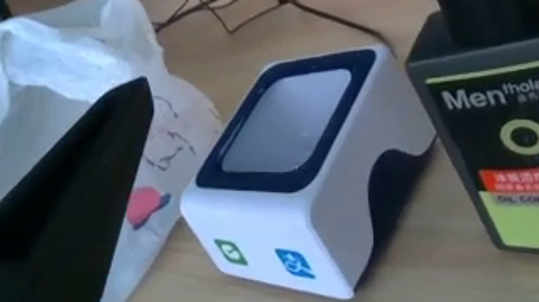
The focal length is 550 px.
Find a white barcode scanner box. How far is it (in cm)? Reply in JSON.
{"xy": [298, 193], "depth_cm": 23.3}
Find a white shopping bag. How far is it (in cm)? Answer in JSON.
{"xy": [53, 56], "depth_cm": 45.2}
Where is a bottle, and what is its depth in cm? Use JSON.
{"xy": [519, 37], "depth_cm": 16.2}
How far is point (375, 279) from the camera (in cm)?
25.2
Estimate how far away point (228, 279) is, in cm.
30.2
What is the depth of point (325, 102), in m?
0.274
